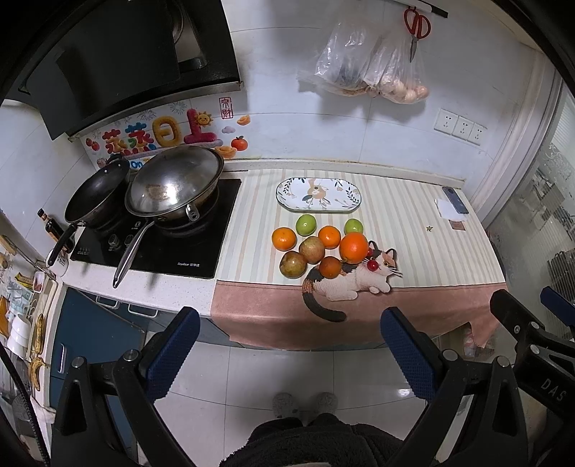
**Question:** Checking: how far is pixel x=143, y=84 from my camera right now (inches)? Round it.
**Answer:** 14 in

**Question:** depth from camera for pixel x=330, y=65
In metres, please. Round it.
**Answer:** 0.38 m

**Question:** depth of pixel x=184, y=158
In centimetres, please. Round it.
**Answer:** 56 cm

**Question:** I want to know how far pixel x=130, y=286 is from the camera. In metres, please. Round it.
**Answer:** 0.52 m

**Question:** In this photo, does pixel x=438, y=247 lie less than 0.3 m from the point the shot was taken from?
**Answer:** nope

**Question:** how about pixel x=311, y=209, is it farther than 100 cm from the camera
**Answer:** nope

